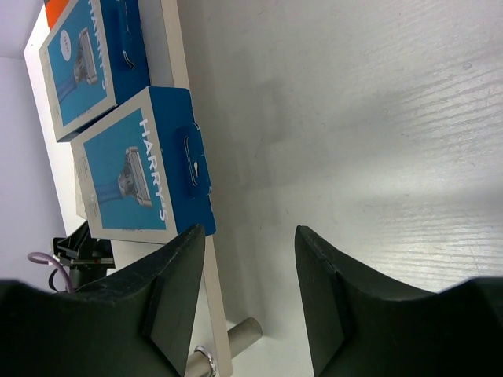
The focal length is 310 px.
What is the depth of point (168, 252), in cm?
10.4
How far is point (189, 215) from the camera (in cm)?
21.5
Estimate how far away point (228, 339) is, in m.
0.271
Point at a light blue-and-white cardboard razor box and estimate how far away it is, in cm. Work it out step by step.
Location: (140, 160)
Endpoints: (128, 101), (155, 242)
Size in the image = sqrt((155 - 128)^2 + (242 - 101)^2) = 144 px
Real size: about 10.6 cm
Depth = focal length * real size / size in the image = 310 * 10.6 / 144 = 22.8 cm
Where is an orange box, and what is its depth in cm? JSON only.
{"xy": [53, 12], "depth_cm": 32.7}
